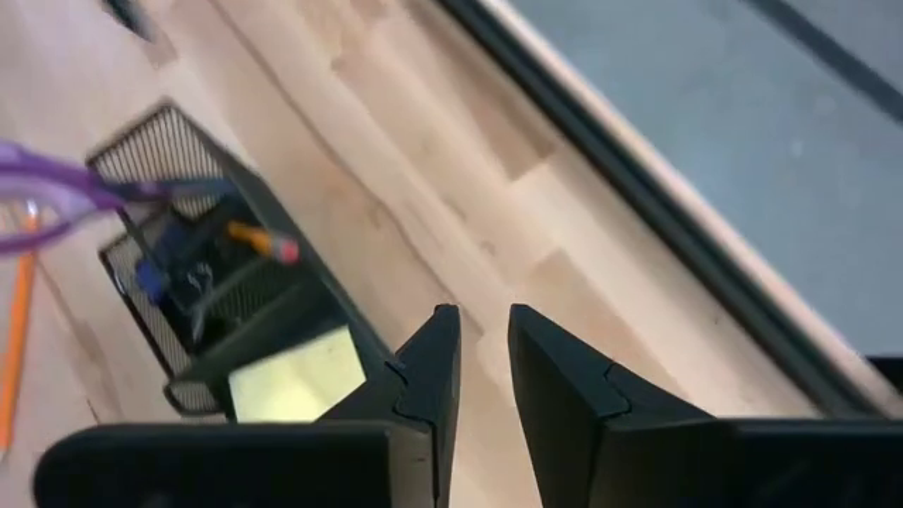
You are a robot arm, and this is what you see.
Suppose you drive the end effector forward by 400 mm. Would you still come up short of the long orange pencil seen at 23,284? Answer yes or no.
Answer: No
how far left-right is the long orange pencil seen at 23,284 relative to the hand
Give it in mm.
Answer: Left 310 mm
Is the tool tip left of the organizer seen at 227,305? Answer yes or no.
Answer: No
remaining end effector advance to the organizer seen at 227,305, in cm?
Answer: About 16.1 cm
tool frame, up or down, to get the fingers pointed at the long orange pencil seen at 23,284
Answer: Down
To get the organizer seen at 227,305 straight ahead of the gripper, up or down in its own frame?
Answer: Down
